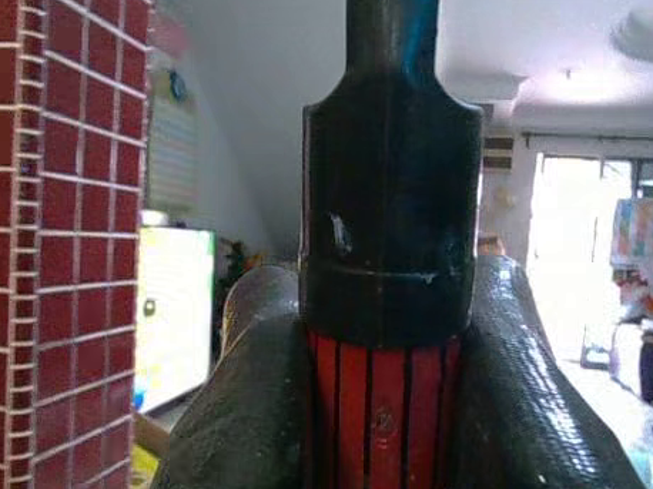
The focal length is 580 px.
Looking at this photo, what's the depth of the surface at column 311, row 315? 3 inches
Looking at this photo, what's the depth of the surface at column 350, row 446? 3 inches
Looking at this photo, what's the depth of the surface at column 9, row 365? 19 inches
